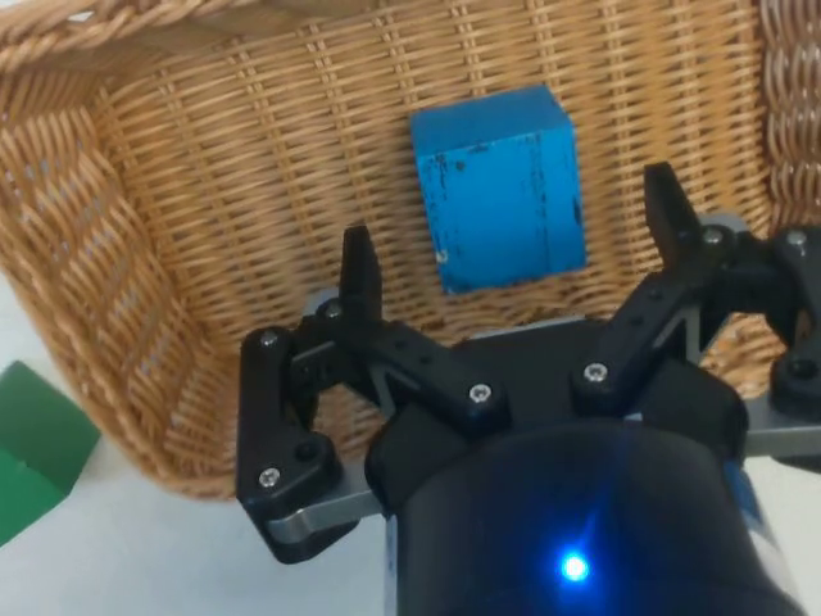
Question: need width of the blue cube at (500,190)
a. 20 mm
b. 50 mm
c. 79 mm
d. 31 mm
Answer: b.

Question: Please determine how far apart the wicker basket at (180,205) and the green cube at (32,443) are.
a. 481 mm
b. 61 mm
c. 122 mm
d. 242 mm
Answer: c.

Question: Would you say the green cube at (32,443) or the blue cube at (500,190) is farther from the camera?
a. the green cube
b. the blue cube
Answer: a.

